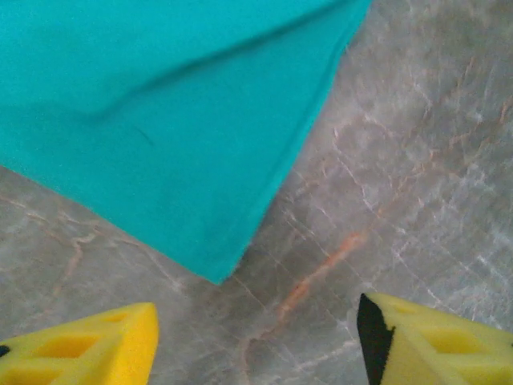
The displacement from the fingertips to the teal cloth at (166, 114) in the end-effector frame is 2 inches to the left, 2 inches up and 3 inches forward.
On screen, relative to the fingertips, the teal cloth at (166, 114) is higher.
